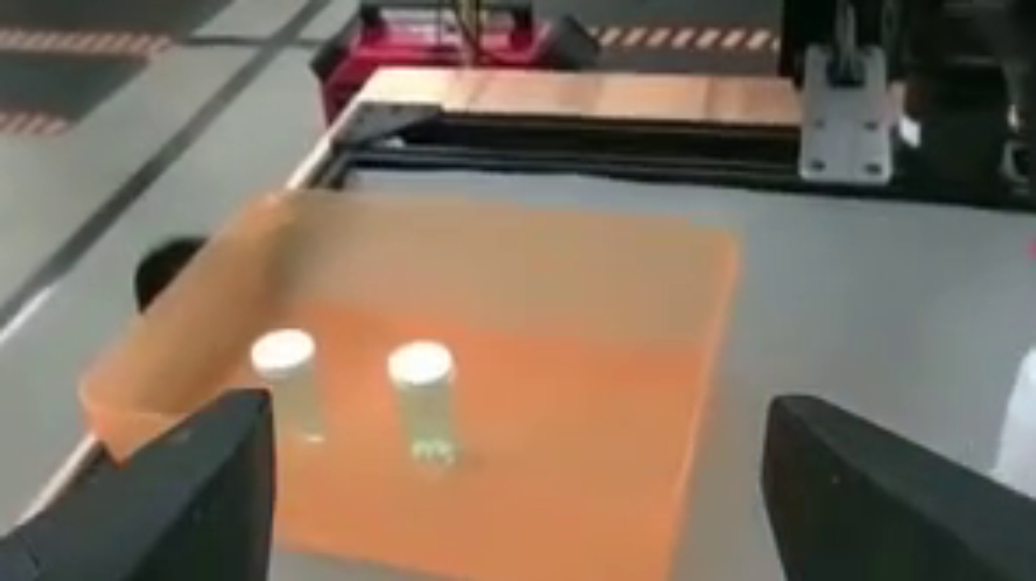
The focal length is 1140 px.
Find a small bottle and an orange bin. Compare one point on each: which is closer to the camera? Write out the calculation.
Small bottle: at (425, 358), depth ≈ 47.3 cm
Orange bin: at (572, 302), depth ≈ 56.3 cm
Comparison: 47.3 < 56.3
Closer to the camera: small bottle
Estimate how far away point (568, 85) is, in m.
0.800
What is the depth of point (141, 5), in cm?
347.2
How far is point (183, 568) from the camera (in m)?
0.077
